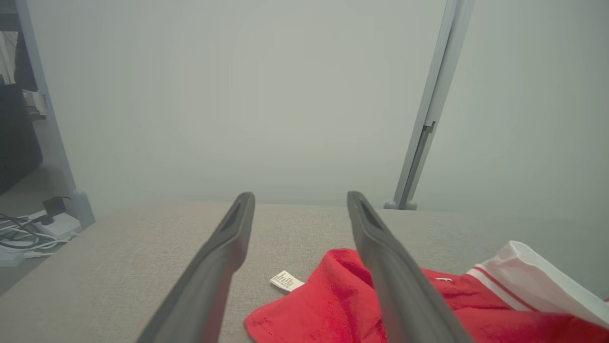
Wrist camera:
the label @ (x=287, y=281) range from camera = 261 millimetres.
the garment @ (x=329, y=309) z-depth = 219 millimetres.
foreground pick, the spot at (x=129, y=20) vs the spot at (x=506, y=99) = The spot at (x=129, y=20).
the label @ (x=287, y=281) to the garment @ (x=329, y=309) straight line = 60 millimetres.
